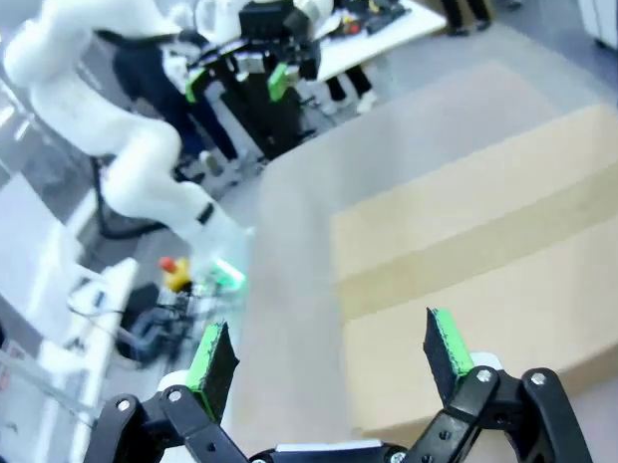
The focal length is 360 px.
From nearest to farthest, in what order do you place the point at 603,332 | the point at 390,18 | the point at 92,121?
the point at 603,332 < the point at 92,121 < the point at 390,18

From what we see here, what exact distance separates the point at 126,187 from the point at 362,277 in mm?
478

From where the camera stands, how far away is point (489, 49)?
252.0cm

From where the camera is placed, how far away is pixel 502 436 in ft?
0.832

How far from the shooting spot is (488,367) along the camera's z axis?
92mm

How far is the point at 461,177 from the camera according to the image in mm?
343

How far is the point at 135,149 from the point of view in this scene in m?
0.645

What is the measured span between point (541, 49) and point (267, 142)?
2299 millimetres

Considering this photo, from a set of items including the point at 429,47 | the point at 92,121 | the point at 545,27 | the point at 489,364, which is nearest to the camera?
the point at 489,364

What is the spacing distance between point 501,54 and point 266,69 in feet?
9.416

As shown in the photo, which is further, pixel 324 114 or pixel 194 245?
pixel 324 114

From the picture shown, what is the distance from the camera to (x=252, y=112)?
2448mm

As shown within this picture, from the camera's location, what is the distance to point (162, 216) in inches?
26.76

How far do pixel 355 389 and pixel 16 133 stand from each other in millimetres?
4186

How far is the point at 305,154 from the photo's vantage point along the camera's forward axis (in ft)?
2.572

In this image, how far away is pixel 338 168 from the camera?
26.73 inches

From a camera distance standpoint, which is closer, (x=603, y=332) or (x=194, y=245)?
(x=603, y=332)

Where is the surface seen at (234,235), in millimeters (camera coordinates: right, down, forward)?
(-167, 9, 809)

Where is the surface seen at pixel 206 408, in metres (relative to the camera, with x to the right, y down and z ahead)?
(-0.033, 0.057, 0.105)

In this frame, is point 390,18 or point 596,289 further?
point 390,18

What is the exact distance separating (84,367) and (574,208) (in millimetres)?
1056

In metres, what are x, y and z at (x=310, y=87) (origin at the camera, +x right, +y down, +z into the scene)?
(0.013, -1.555, 3.704)

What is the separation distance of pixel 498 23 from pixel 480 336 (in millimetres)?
3758
